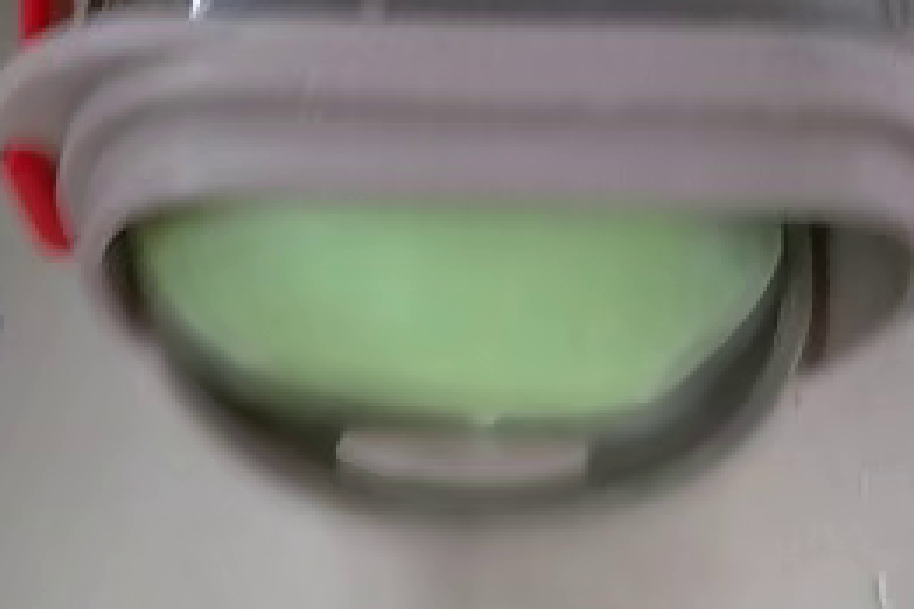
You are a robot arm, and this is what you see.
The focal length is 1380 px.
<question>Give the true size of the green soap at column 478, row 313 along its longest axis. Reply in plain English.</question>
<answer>The actual length of the green soap at column 478, row 313 is close to 41 millimeters.</answer>
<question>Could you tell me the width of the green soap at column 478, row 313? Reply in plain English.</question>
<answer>In reality, the green soap at column 478, row 313 is 14 millimeters wide.</answer>
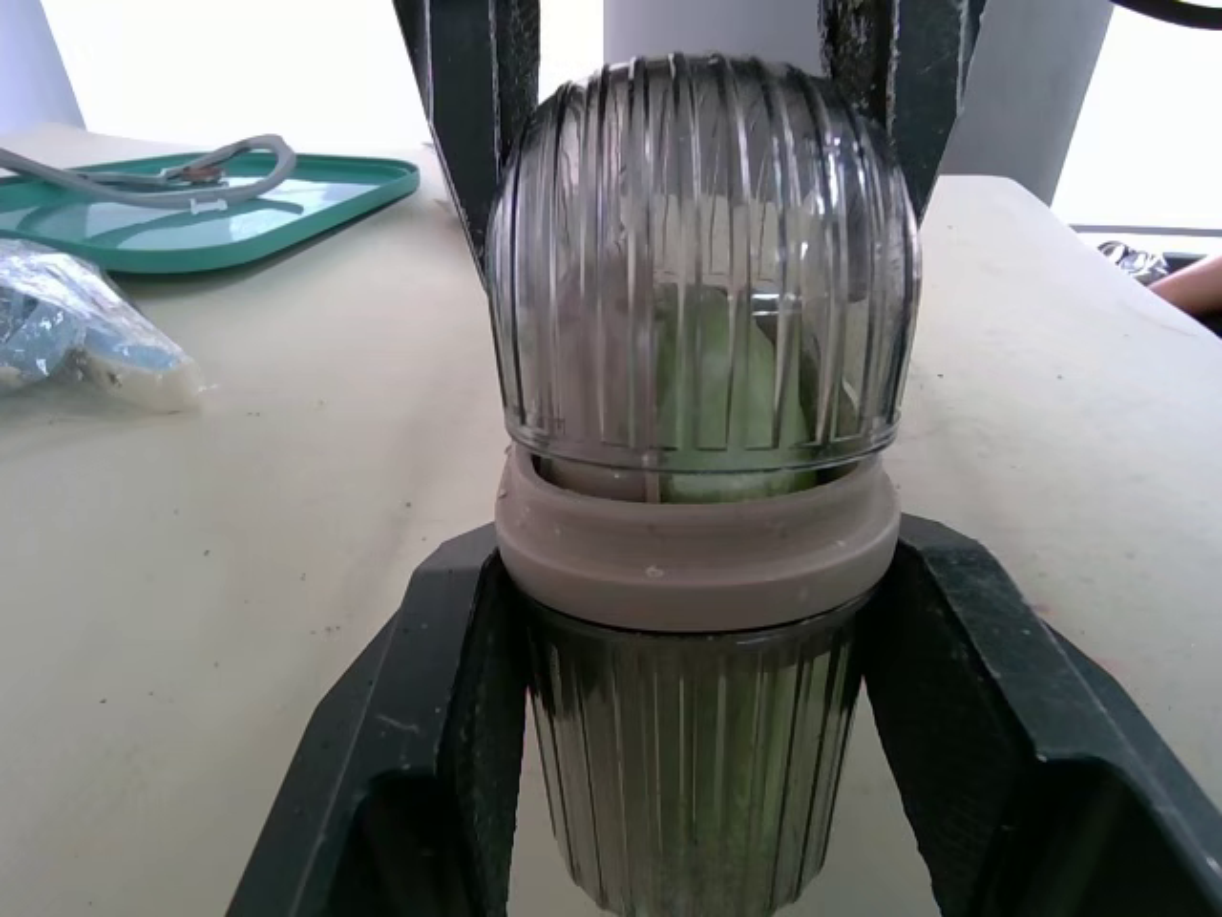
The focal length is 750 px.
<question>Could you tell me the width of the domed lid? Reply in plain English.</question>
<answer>In reality, the domed lid is 41 millimeters wide.</answer>
